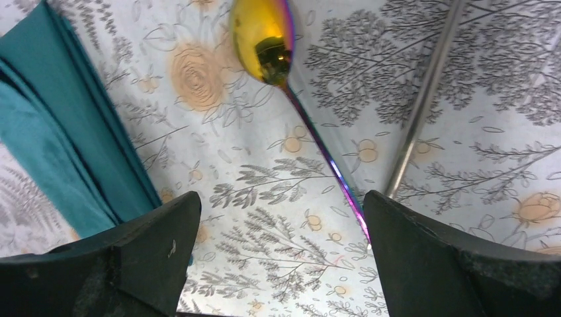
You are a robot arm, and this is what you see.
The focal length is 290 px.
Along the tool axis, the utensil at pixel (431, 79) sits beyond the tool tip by 4.1 cm.
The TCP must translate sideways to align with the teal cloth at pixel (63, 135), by 20.5 cm left.
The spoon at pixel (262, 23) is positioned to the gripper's left.
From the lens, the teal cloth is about 26.4 cm away.
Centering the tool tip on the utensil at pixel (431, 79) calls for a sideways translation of 7.5 cm right.
